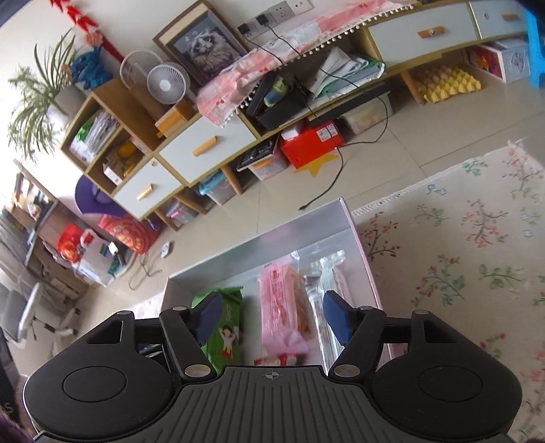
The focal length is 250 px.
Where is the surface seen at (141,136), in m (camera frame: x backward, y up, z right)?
(-0.880, 0.402, -0.535)

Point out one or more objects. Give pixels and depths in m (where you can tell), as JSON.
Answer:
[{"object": "pink packet", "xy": [282, 293], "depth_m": 0.230}, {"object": "green packet", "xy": [224, 327]}]

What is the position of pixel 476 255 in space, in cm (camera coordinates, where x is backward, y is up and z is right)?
(-16.7, -1.8, 17.5)

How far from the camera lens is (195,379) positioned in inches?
2.11

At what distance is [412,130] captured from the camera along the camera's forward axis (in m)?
0.747

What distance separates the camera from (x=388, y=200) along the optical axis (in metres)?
0.258

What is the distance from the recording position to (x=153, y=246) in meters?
1.376

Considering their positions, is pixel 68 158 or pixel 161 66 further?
pixel 68 158

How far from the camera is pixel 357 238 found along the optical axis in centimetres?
20.2

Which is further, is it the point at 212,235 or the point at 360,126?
the point at 212,235

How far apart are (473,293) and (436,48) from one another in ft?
3.042

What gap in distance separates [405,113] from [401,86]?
15.4 cm

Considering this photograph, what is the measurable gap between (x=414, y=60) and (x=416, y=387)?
986 mm

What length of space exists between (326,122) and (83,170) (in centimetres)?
111.8

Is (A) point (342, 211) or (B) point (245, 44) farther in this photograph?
(B) point (245, 44)

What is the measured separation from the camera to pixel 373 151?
2.632 feet

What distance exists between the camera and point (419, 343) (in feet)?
0.205

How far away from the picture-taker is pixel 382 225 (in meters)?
0.245
